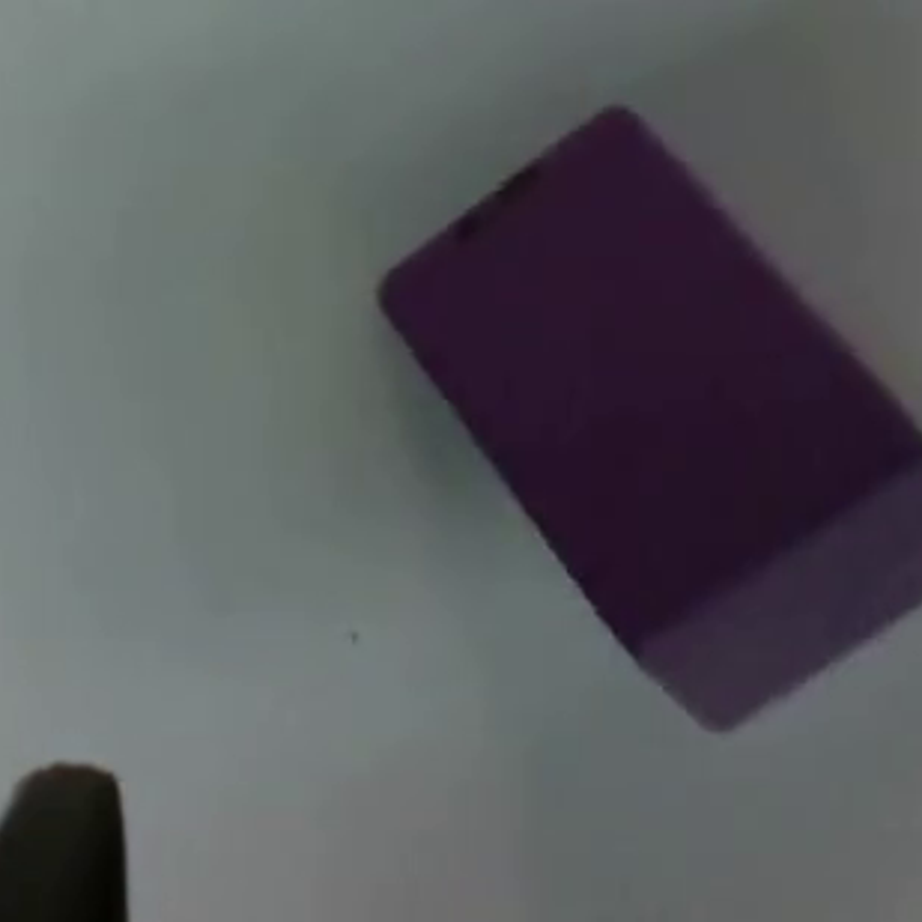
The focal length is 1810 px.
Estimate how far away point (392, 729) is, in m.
0.192
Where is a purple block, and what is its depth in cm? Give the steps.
Position in the image: (729, 484)
Opposite edges: (538, 521), (817, 317)
Span in the image = sqrt((817 - 538)^2 + (521 - 317)^2) = 346 px
Physical span: about 2.9 cm
Distance from the camera = focal length * physical span / span in the image = 1810 * 2.9 / 346 = 15.2 cm
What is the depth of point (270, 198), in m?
0.174
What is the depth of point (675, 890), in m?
0.199
